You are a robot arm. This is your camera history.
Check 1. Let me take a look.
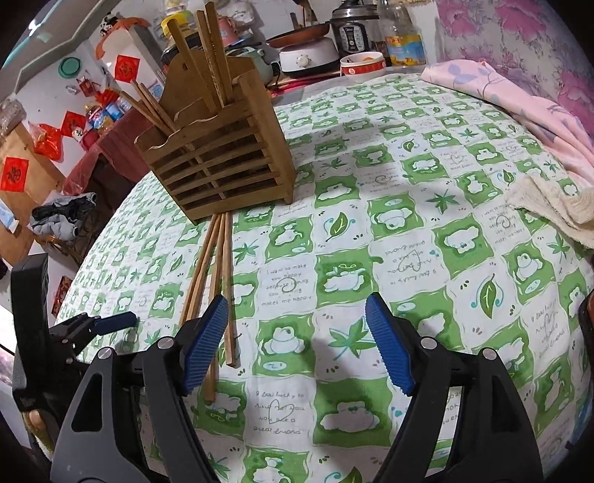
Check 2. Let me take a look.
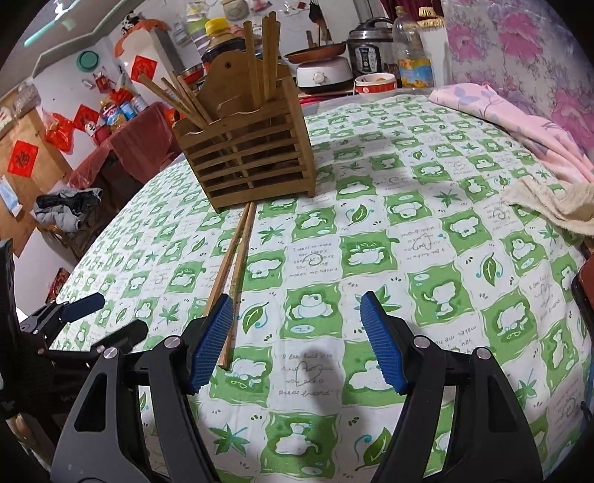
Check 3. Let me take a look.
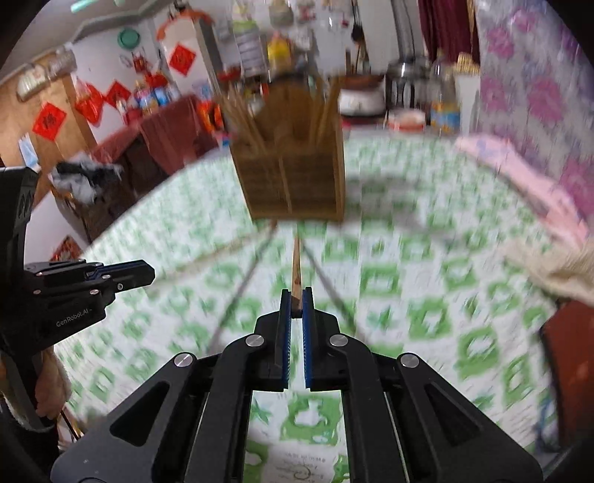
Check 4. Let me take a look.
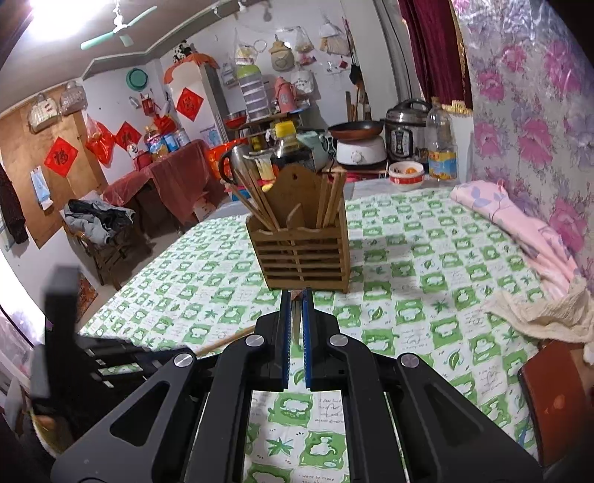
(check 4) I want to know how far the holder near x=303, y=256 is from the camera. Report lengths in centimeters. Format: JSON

{"answer_cm": 34.6}

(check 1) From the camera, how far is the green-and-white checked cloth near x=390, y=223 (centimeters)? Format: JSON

{"answer_cm": 17.3}

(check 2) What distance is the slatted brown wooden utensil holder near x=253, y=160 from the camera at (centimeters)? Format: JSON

{"answer_cm": 24.8}

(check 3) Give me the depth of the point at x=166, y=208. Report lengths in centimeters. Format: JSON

{"answer_cm": 47.8}

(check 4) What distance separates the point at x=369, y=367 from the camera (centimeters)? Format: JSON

{"answer_cm": 6.1}

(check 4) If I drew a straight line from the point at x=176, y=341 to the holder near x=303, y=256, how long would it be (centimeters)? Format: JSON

{"answer_cm": 26.0}

